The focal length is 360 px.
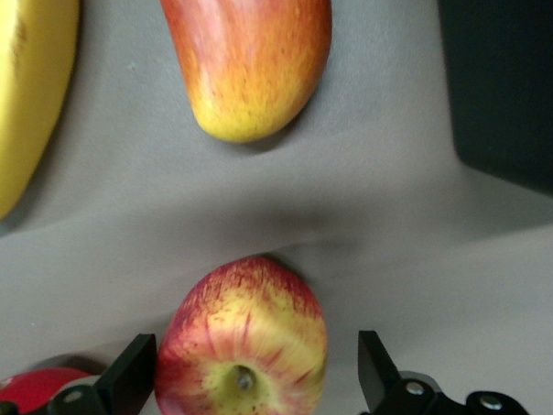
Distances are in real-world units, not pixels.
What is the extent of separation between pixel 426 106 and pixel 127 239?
0.16 m

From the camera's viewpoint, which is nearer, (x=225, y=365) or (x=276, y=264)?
(x=225, y=365)

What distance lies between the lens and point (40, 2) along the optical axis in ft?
0.44

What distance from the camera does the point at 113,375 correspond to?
0.388 ft

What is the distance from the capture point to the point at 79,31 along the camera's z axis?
6.25 inches

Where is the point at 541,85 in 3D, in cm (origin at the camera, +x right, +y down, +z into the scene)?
(8.0, -3.7, 10.5)

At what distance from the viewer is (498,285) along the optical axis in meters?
0.18

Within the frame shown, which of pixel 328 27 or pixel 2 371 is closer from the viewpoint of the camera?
pixel 328 27

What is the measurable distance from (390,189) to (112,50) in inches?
5.65

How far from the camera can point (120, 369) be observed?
0.399 feet

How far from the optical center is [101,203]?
0.17 m

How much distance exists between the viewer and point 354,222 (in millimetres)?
174

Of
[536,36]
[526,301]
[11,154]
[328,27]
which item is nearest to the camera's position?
[536,36]

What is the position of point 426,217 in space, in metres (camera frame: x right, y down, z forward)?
(0.074, 0.005, 0.173)

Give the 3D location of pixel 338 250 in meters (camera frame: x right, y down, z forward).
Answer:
(0.031, 0.021, 0.177)

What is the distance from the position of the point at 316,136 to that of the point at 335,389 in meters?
0.14

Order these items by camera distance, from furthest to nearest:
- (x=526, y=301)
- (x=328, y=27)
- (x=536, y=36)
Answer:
(x=526, y=301)
(x=328, y=27)
(x=536, y=36)

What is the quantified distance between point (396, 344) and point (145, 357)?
0.13m

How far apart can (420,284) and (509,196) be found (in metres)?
0.06

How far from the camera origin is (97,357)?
0.624ft

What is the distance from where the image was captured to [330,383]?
19.2 cm

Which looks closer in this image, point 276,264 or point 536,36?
point 536,36
